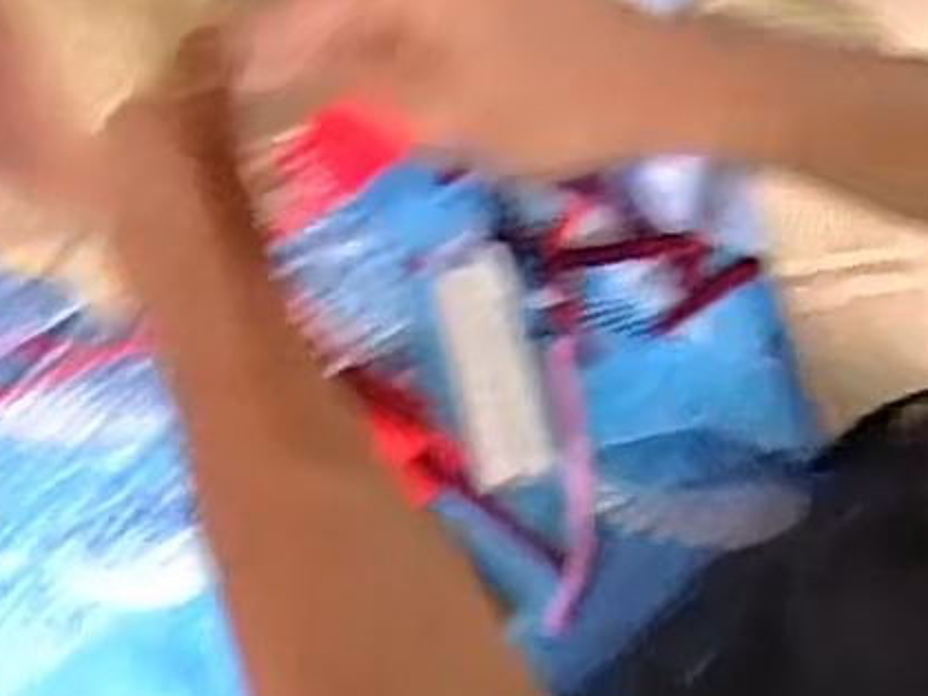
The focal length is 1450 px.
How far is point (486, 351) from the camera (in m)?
0.732
